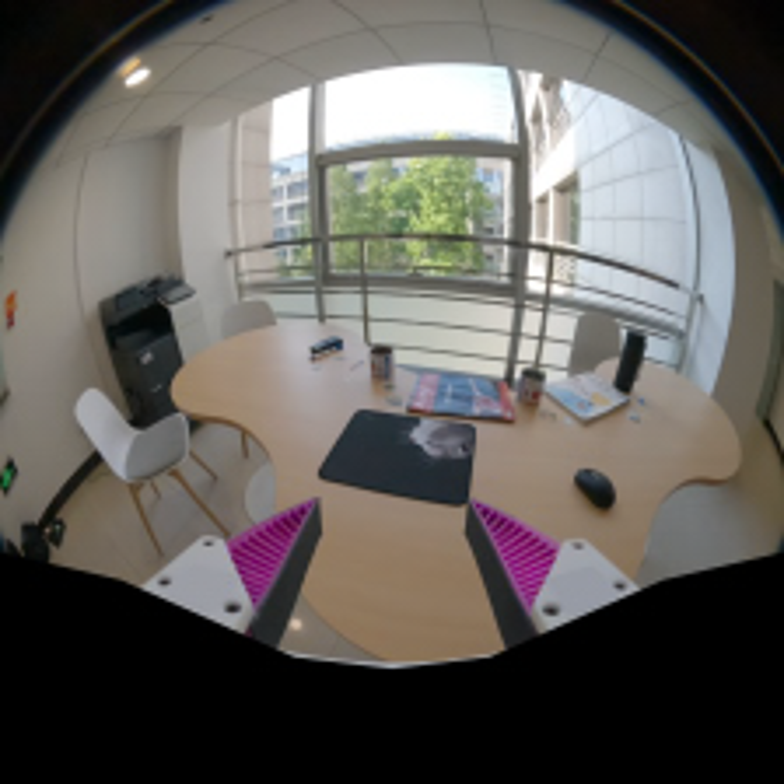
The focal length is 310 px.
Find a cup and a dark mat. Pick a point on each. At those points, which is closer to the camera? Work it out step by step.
Cup: at (383, 362), depth: about 89.8 cm
Dark mat: at (397, 456), depth: about 63.0 cm
Compare the depths: 63.0 < 89.8
Answer: dark mat
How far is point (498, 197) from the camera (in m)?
1.677
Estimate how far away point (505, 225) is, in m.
1.763
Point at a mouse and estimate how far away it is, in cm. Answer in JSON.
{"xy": [596, 488], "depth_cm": 47.5}
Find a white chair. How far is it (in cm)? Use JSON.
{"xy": [141, 446], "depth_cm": 104.6}
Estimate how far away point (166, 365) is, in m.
1.553
